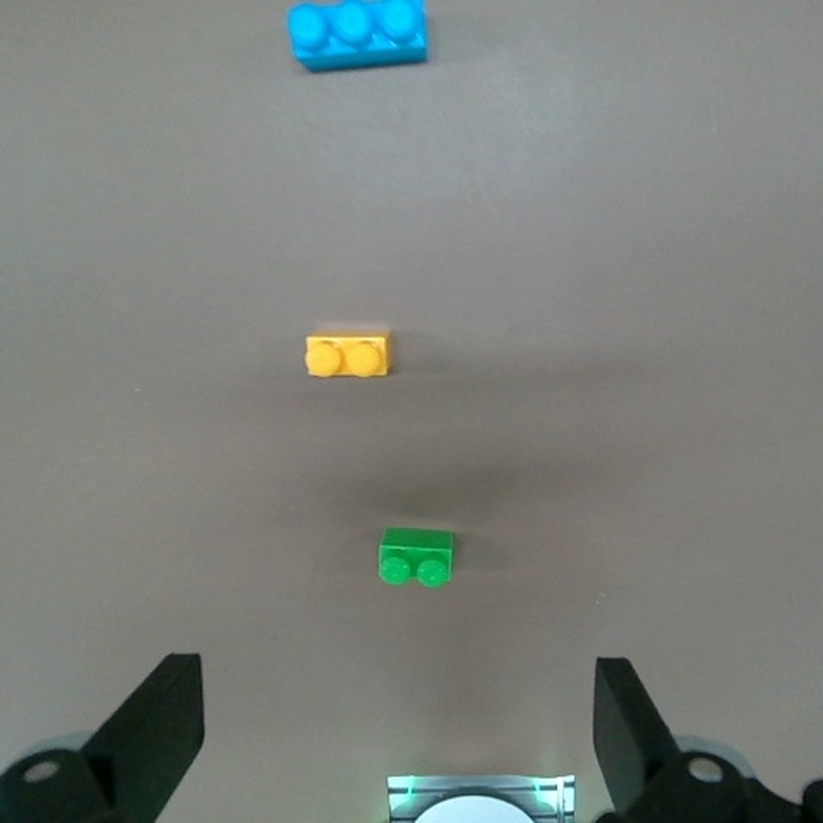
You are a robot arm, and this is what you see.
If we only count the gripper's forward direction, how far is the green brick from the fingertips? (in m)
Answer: 0.404 meters
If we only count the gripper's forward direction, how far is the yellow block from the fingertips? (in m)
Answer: 0.365 meters
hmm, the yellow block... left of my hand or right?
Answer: Left
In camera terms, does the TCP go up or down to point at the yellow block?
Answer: Up
